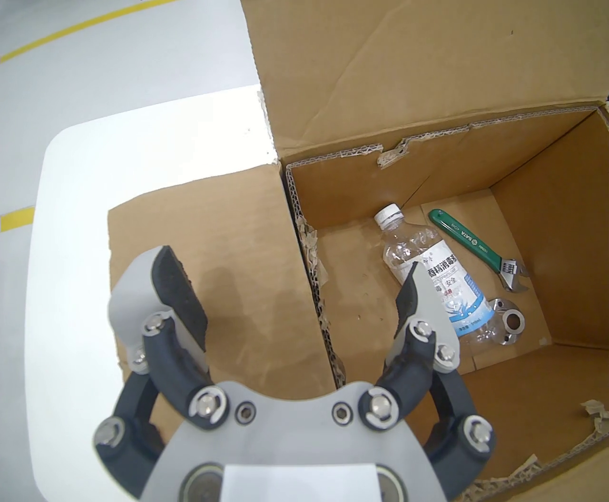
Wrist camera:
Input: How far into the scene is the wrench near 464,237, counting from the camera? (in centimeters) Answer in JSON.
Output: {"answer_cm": 28.9}
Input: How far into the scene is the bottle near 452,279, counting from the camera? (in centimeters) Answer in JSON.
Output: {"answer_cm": 22.3}
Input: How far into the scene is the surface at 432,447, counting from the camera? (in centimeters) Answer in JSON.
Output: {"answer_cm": 6.7}
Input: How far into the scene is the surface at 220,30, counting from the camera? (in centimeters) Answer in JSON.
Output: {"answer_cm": 124.9}
